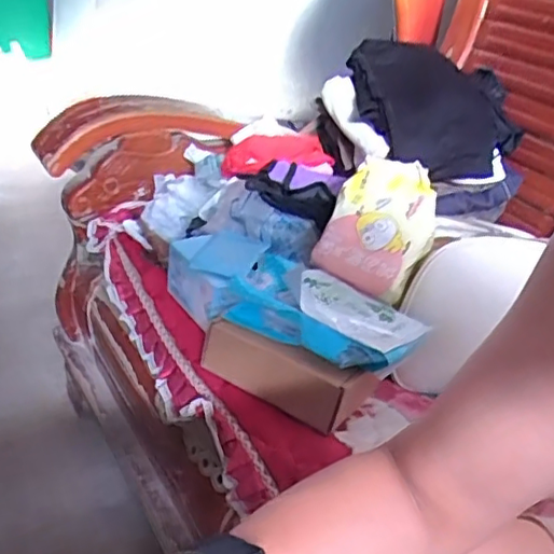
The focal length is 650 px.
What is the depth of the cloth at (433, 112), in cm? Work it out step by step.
Edges: (346, 61), (509, 153)
True size ≈ 28.5 cm
Size in pixels = √((509 - 346)² + (153 - 61)²) = 187 px
Depth = focal length · true size / size in pixels = 650 · 28.5 / 187 = 99.1 cm
